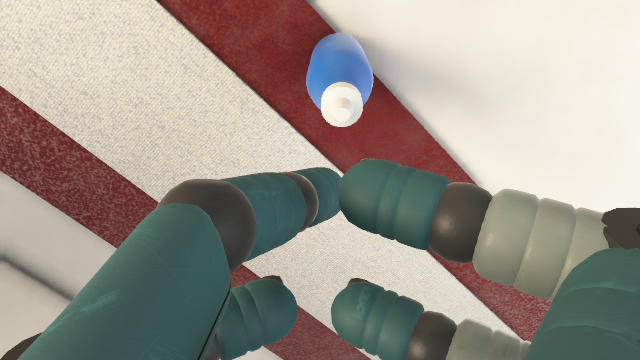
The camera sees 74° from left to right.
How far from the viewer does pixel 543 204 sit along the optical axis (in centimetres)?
7.6

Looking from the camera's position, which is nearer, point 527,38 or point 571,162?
point 527,38

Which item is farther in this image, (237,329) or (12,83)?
(12,83)

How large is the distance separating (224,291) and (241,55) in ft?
1.580

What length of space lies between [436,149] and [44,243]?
1.990ft

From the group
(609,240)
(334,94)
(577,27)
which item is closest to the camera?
(609,240)

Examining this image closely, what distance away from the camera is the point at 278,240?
0.092 m

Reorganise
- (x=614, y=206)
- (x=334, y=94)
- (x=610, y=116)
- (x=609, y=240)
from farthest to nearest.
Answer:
(x=614, y=206)
(x=610, y=116)
(x=334, y=94)
(x=609, y=240)

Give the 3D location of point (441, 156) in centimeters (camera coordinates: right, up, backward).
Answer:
(16.2, 3.1, -57.1)

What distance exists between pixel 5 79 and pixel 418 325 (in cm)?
61.0

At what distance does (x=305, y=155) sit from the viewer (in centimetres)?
56.8

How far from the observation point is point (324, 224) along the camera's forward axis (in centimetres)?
62.2

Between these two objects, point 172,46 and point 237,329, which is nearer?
point 237,329

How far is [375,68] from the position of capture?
0.525 meters

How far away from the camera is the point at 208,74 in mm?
518

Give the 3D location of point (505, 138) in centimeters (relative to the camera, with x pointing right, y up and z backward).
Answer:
(24.6, 5.5, -56.7)

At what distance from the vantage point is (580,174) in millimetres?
591

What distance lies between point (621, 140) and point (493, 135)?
17.0 centimetres

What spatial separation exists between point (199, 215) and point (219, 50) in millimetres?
478

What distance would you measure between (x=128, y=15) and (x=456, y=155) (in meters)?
0.441

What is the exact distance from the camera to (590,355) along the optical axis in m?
0.049

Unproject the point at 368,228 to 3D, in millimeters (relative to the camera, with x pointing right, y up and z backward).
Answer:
(10, -10, -89)

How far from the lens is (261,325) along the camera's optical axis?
0.342 ft
